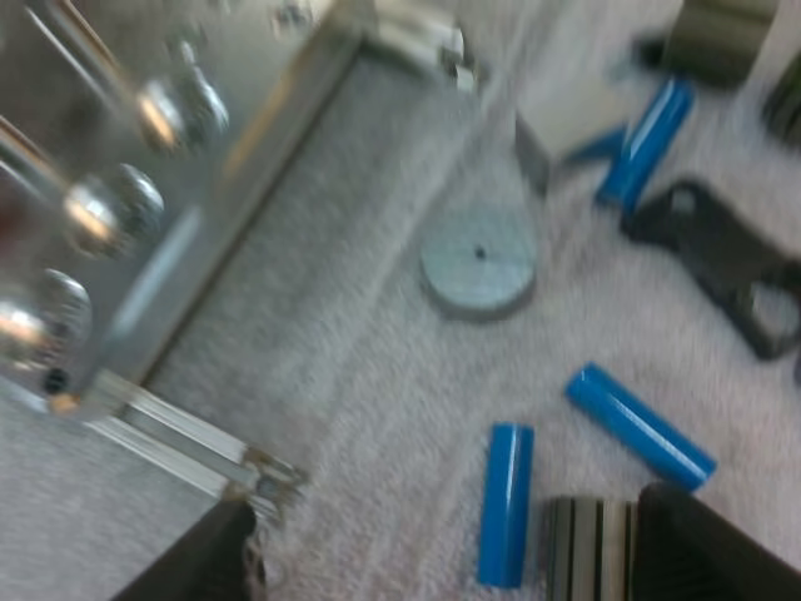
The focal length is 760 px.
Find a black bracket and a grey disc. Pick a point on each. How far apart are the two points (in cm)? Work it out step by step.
Black bracket: at (688, 222), depth ≈ 33.8 cm
Grey disc: at (479, 256), depth ≈ 32.5 cm
Offset across the image ≈ 9.4 cm
Depth offset = 33.8 − 32.5 = 1.3 cm
Distance = √(offset across the image² + depth offset²) = √(9.4² + 1.3²) = 9.5 cm
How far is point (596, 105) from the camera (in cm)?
33.2
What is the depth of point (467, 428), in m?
0.331
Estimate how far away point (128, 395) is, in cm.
32.5
